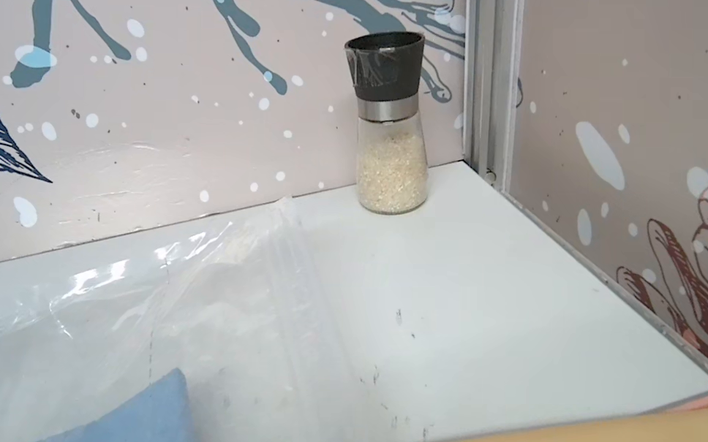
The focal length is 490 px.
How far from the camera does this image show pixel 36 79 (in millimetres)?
440

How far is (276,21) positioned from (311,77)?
2.33 inches

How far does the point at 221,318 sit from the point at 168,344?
38 millimetres

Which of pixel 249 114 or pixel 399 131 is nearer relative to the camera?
pixel 399 131

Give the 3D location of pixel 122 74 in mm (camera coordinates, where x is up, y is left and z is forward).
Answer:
(126, 216, 462)

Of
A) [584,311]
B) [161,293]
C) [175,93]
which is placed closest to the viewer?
[584,311]

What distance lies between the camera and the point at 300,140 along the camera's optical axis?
53.1cm

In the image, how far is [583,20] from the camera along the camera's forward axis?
1.355 ft

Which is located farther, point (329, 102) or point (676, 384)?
point (329, 102)

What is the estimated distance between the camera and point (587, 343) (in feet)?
0.963

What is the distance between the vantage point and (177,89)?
1.576 feet

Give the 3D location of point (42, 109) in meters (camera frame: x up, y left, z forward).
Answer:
(0.094, 0.285, 0.449)

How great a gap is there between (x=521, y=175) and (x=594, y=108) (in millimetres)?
129

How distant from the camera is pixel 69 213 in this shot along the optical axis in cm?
48.7

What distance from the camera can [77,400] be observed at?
28.1 cm

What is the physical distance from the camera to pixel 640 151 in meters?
0.379

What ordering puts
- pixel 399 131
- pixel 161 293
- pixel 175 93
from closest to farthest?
pixel 161 293, pixel 399 131, pixel 175 93

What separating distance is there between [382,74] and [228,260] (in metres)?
0.186

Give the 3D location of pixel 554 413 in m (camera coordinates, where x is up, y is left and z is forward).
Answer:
(-0.093, -0.103, 0.252)

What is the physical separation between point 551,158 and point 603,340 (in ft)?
0.751

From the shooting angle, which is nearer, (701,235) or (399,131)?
(701,235)

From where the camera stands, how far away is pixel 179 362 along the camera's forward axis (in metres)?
0.301

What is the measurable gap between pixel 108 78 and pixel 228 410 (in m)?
0.332
